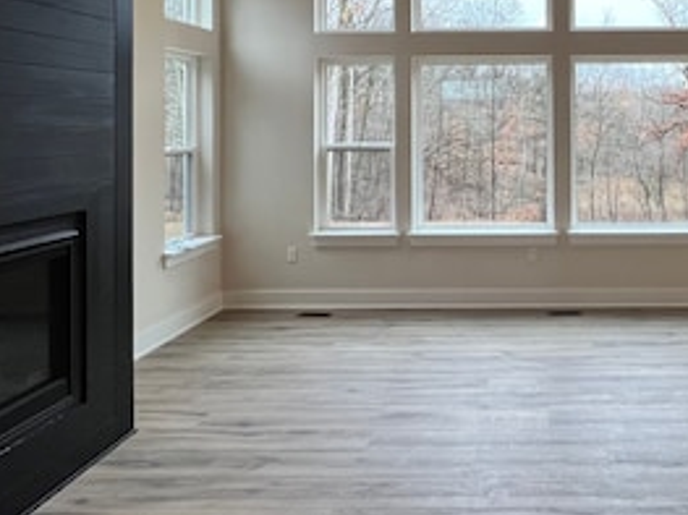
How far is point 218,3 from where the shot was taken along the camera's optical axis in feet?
20.9

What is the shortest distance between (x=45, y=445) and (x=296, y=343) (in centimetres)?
222

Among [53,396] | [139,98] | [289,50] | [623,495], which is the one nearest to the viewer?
[623,495]

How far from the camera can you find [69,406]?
3.78 meters

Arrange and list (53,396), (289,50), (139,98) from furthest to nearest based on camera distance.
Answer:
1. (289,50)
2. (139,98)
3. (53,396)

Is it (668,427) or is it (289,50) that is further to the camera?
(289,50)

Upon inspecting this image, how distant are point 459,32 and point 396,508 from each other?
395 cm

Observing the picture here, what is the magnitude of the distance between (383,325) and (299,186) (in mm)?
1268

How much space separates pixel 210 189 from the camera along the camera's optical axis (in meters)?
6.51

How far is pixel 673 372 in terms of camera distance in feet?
14.8

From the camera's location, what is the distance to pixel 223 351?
559cm

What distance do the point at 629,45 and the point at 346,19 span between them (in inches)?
85.6

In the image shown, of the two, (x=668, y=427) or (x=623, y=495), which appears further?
(x=668, y=427)

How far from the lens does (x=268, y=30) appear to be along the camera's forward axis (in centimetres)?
641

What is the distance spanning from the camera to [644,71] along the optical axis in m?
5.96

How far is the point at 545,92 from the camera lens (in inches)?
242

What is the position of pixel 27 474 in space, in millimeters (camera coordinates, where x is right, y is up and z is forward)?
(-1077, -737, 3515)

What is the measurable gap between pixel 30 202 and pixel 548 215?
390 centimetres

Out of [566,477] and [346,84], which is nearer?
[566,477]

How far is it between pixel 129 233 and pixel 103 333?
0.46 m

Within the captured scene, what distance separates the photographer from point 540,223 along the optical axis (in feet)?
20.8

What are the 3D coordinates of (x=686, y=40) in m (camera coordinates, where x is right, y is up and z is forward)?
(2.54, 1.60, 5.76)

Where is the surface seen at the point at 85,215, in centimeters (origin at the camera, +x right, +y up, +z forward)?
(-103, 20, 383)
